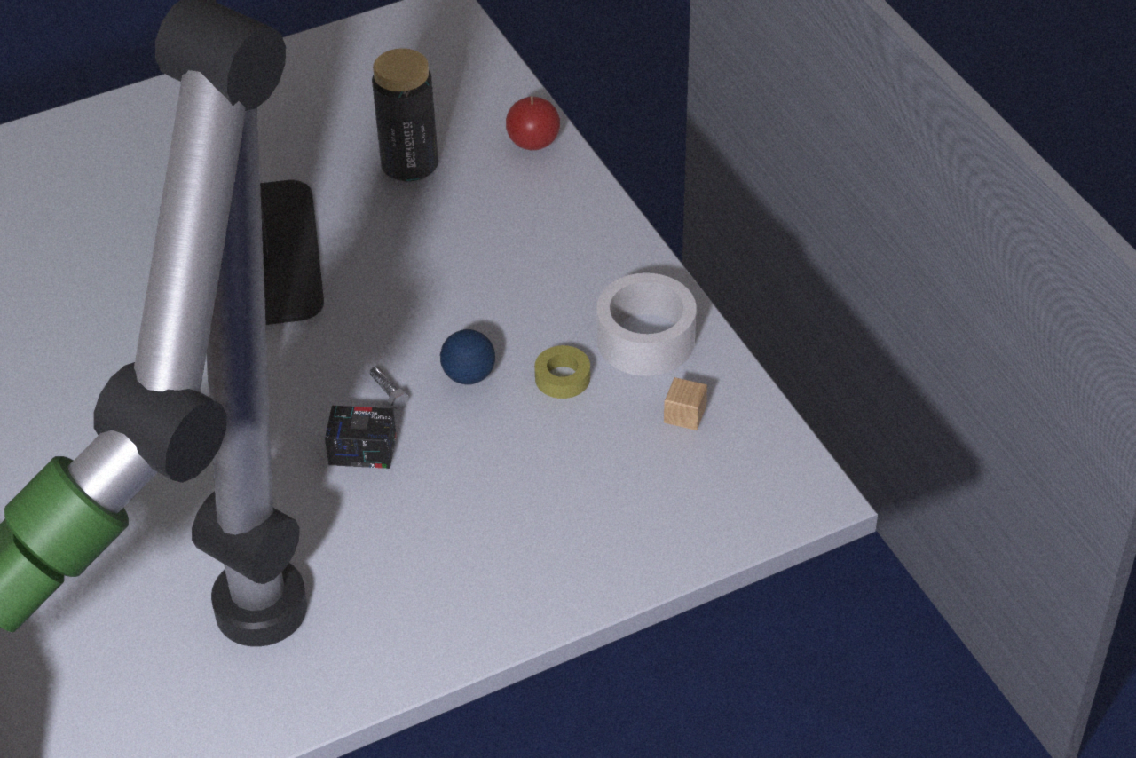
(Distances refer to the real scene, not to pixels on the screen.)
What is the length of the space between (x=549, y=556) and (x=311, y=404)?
1.040ft

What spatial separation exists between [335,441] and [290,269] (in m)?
0.283

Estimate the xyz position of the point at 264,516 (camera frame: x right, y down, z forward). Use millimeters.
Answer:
(-266, 121, 1848)

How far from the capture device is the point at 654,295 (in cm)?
220.4

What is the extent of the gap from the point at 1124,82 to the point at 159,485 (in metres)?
2.075

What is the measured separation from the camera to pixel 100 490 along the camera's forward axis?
151.4 centimetres

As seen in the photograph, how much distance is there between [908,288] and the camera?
255.7 centimetres

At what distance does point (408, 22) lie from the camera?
2.578 m

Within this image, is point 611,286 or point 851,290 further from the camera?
point 851,290

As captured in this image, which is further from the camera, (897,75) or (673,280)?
(897,75)

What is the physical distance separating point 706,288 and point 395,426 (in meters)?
1.115

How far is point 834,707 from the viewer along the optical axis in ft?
8.838

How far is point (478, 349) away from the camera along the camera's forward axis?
2125 millimetres

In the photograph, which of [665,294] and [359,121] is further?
[359,121]

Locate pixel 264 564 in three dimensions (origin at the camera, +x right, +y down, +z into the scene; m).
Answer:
(-0.268, 0.165, 1.862)

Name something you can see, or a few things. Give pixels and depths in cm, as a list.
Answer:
- bolt [390, 388]: 214.0 cm

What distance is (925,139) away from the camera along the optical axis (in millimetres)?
2394

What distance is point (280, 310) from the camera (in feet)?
7.303
